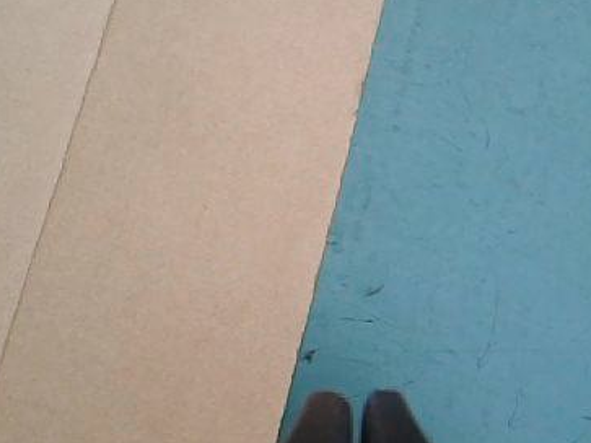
point column 464, row 168 z-depth:
303 mm
point column 494, row 388 camera distance:
287 mm
point column 223, row 228 z distance from camera:
294 mm
